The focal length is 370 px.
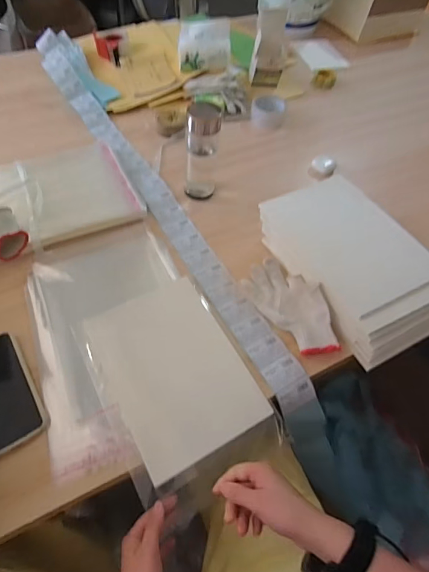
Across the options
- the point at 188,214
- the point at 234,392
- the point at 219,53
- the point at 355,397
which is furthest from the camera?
the point at 355,397

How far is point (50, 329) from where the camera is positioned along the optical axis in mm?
573

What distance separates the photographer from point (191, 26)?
98.1cm

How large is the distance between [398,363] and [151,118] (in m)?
0.962

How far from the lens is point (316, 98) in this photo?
1062 millimetres

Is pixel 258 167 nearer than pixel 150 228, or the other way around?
pixel 150 228

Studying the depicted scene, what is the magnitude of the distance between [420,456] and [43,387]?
103.7cm

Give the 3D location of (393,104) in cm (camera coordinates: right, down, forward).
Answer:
(52.9, -54.2, 110.3)

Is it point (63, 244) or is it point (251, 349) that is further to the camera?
point (63, 244)

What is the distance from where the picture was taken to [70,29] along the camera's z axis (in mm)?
2140

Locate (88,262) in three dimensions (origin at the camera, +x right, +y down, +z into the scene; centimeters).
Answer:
(-22.6, -4.3, 64.4)

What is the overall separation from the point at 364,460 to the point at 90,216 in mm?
905

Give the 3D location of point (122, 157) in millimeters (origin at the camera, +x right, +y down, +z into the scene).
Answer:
(-209, -293, 809)

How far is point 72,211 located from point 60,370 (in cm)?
31.0

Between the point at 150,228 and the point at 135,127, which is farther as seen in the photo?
the point at 135,127

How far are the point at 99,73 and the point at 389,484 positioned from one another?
4.373 ft

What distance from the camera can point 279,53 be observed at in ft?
3.259

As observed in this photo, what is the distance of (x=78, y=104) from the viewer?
2.907ft

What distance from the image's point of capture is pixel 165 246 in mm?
679

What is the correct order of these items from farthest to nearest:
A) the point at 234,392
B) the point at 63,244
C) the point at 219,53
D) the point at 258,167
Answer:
the point at 219,53 > the point at 258,167 > the point at 63,244 > the point at 234,392

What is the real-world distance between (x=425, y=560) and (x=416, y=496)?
0.408 feet

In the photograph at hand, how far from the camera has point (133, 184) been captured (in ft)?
2.456

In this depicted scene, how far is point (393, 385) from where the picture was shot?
1118 millimetres
